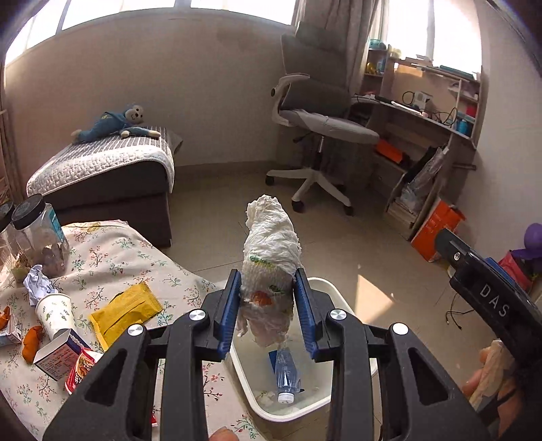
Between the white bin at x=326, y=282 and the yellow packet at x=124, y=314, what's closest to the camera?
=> yellow packet
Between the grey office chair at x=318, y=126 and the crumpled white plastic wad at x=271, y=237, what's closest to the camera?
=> crumpled white plastic wad
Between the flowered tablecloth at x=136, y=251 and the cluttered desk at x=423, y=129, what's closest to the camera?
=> flowered tablecloth
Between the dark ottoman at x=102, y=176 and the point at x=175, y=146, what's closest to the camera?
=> dark ottoman at x=102, y=176
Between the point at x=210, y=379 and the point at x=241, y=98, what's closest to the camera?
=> point at x=210, y=379
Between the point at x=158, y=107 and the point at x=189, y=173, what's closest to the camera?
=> point at x=158, y=107
